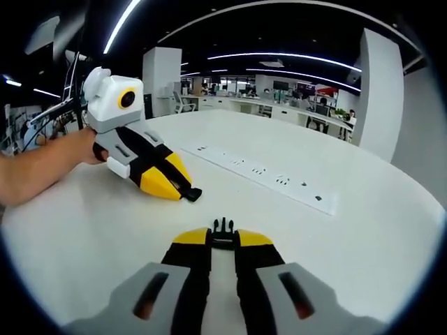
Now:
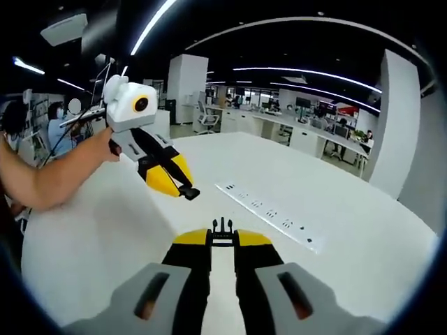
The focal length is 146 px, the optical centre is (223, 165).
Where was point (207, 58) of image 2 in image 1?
[181, 49]
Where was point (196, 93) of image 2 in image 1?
[171, 84]
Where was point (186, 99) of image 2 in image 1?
[161, 91]
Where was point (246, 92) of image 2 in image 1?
[223, 81]
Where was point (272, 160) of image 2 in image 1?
[252, 128]
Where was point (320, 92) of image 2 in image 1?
[298, 75]
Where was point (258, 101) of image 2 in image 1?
[235, 88]
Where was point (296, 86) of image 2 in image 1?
[273, 70]
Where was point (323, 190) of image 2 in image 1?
[316, 151]
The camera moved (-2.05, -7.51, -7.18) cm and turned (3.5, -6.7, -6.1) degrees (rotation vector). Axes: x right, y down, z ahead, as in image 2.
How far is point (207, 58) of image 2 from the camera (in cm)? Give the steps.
Same point in image 1: (181, 49)
Lens distortion: too large to triangulate
Estimated depth ≈ 400.5 cm
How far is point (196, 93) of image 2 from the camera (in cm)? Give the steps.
Same point in image 1: (171, 84)
Lens distortion: too large to triangulate
Estimated depth ≈ 366.0 cm
